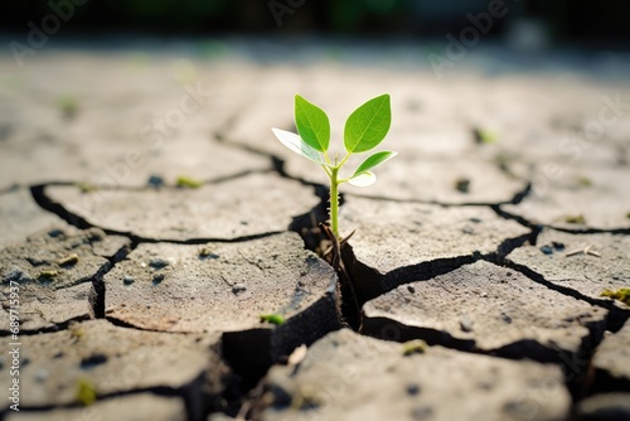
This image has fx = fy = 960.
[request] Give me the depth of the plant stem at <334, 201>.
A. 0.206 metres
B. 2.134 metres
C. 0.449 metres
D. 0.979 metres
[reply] C
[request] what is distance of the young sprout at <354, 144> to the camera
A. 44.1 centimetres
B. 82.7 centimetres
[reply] A
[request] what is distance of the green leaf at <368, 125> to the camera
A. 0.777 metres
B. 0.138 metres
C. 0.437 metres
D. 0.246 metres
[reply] C
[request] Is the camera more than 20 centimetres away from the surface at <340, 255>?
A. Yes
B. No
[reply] A
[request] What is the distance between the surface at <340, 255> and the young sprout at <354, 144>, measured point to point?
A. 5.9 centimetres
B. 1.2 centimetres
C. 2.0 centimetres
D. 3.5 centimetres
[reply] A
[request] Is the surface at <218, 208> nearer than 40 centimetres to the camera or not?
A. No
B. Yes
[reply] A
